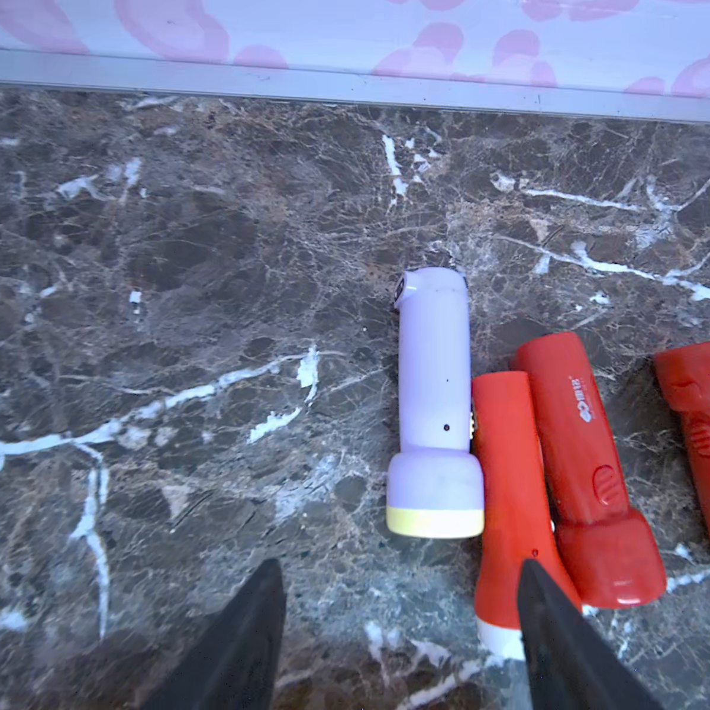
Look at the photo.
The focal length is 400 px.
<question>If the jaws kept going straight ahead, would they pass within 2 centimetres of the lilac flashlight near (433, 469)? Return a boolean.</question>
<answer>false</answer>
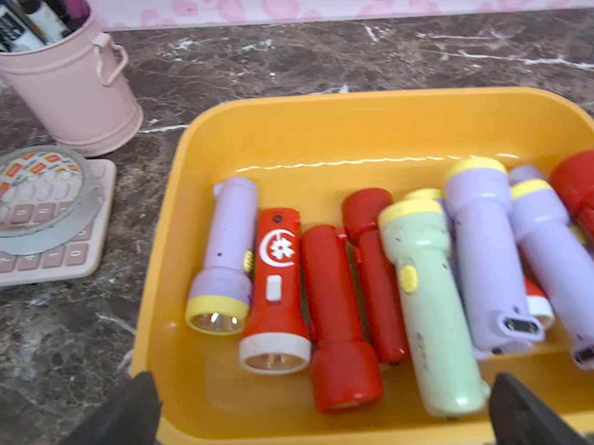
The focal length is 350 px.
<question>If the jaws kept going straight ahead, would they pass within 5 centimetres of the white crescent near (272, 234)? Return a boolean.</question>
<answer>false</answer>
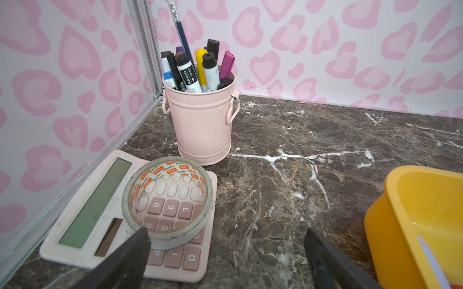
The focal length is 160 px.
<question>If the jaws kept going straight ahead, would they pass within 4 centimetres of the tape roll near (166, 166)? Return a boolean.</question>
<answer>false</answer>
